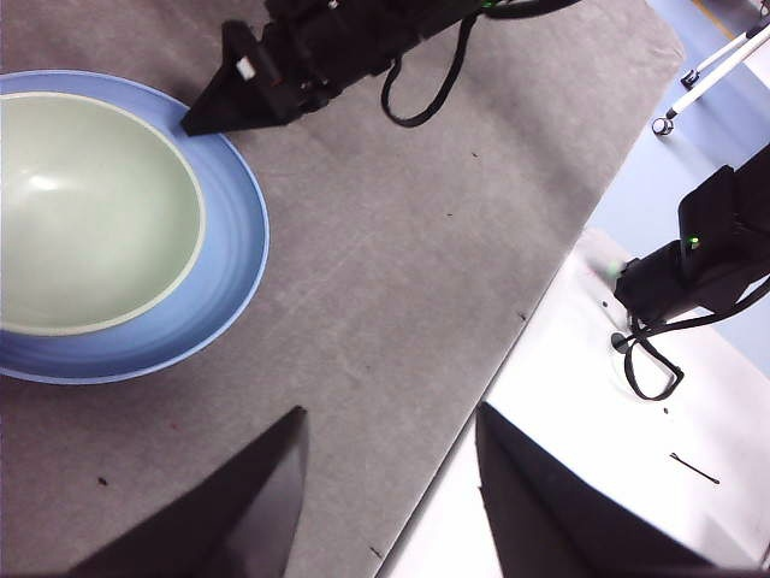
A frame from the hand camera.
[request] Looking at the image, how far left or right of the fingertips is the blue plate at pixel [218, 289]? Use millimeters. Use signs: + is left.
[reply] +106
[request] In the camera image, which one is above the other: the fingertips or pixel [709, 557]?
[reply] the fingertips
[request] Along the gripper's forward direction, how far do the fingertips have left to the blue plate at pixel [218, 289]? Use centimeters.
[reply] 20
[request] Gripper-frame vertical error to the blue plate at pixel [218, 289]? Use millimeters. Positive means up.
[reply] -43
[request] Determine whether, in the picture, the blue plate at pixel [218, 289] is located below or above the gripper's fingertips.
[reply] above
